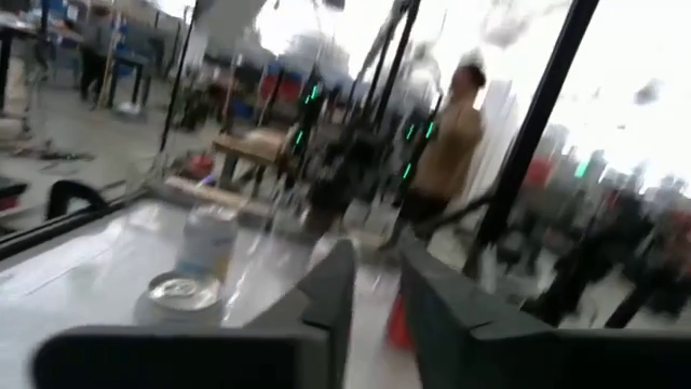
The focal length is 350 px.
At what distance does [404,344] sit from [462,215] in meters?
0.377

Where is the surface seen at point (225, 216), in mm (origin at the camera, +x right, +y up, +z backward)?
(-158, -24, -449)

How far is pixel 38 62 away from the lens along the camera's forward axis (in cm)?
347.8

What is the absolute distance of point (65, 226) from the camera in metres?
0.525

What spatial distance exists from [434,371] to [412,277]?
2.1 centimetres

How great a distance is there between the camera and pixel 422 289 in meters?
0.080

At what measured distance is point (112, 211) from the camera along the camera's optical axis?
63.0cm

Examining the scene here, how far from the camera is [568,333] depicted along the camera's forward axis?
3.6cm

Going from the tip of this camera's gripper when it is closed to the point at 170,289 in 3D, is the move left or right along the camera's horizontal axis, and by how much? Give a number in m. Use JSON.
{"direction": "left", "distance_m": 0.150}

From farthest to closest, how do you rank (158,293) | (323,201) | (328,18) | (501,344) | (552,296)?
(328,18) > (552,296) > (323,201) > (158,293) > (501,344)

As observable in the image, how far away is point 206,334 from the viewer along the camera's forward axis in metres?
0.035

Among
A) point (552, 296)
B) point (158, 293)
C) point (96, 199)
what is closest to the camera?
point (158, 293)

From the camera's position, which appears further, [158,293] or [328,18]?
[328,18]

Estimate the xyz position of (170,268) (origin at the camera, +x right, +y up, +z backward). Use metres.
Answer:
(-0.267, -0.106, -0.522)

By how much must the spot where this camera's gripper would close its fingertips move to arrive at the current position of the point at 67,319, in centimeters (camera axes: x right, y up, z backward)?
(-31.3, -11.2, -26.3)

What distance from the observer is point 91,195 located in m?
0.599

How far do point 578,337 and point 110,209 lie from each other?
2.432 ft

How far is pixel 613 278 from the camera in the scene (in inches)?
32.72

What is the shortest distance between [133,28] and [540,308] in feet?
15.504

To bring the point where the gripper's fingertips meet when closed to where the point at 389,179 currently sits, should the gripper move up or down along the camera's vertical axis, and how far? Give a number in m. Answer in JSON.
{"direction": "up", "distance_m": 0.051}

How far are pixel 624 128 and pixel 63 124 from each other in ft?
16.942

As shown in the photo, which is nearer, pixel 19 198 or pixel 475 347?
pixel 475 347

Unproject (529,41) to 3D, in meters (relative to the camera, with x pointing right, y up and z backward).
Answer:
(1.405, 1.210, -2.686)

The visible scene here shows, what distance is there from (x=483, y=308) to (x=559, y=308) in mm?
960

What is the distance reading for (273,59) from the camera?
3.377 m

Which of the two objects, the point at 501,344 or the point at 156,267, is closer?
the point at 501,344

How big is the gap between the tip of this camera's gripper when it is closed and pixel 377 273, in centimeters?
63.3
